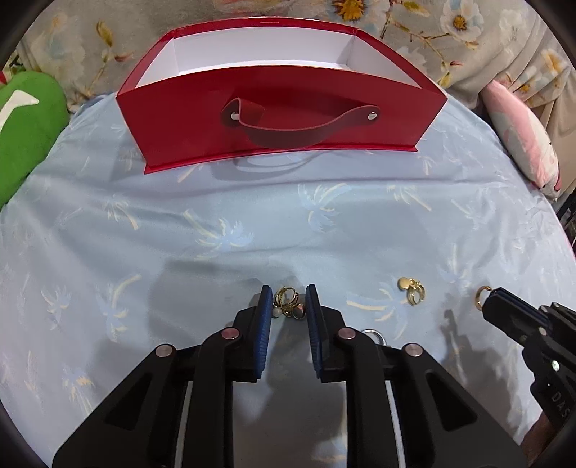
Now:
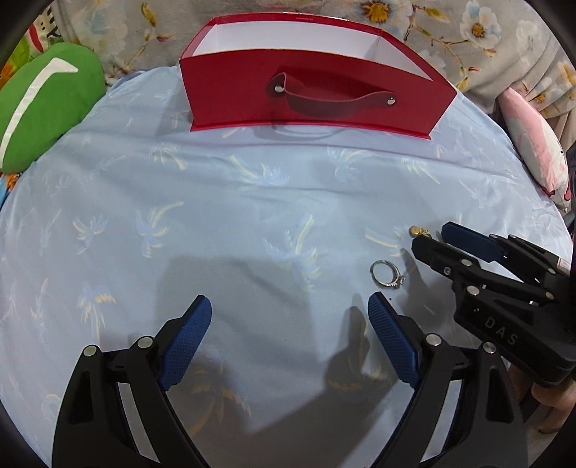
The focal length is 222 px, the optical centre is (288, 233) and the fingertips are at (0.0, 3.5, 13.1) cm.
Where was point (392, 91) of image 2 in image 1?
[373, 104]
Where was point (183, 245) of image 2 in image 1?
[144, 329]
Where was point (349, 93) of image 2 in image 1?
[321, 110]
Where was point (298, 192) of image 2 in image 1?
[265, 255]
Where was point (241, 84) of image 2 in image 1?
[191, 116]
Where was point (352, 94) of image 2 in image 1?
[325, 112]
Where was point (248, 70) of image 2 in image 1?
[197, 99]
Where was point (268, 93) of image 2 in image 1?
[225, 122]
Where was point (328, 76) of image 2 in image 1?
[294, 94]
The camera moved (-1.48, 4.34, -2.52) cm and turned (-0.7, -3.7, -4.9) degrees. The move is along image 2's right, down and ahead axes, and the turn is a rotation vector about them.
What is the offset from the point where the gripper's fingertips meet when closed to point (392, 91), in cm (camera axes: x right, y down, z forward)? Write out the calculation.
Same point in image 1: (373, 104)
Lens distortion: too large to triangulate
Estimated depth ≈ 19.2 cm
Right of the camera ≈ 11.8 cm
Down from the camera ≈ -16.1 cm
Offset = (right, down, depth) - fingertips = (11.8, -16.1, 19.2) - (0.0, 3.5, 13.1) = (11.8, -19.6, 6.1) cm
Is that point where the fingertips would close? no
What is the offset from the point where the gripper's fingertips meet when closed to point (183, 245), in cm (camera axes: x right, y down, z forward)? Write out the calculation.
Same point in image 1: (144, 329)
Lens distortion: too large to triangulate
Estimated depth ≈ 13.9 cm
Right of the camera ≈ -7.1 cm
Down from the camera ≈ 0.8 cm
Offset = (right, down, depth) - fingertips = (-7.1, 0.8, 13.9) - (0.0, 3.5, 13.1) = (-7.1, -2.7, 0.8) cm
Is that point where the fingertips would close? no
